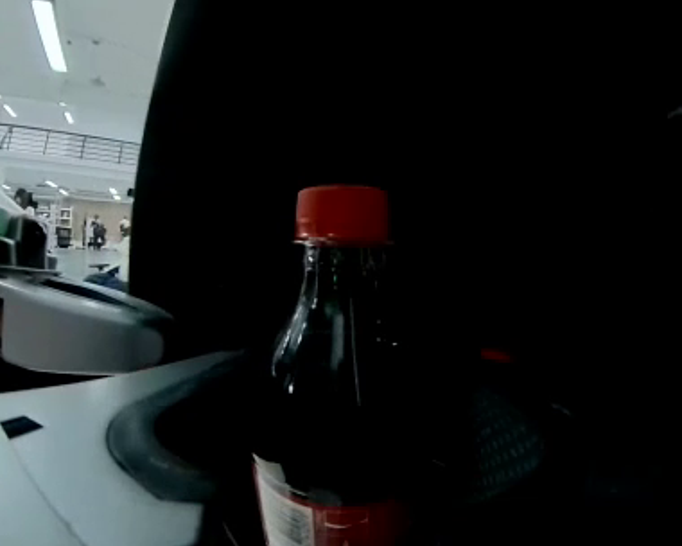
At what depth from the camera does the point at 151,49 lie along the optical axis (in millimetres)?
1903

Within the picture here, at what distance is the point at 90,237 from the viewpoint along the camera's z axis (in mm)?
4722

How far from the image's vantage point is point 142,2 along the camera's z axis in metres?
1.289

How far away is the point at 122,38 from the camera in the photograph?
1.646 m

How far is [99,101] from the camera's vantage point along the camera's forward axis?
2464 millimetres

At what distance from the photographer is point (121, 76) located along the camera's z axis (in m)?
2.228

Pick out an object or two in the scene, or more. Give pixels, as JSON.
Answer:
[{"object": "soda bottle", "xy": [332, 422]}]

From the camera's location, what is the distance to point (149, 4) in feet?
4.367

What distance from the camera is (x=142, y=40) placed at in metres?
1.743
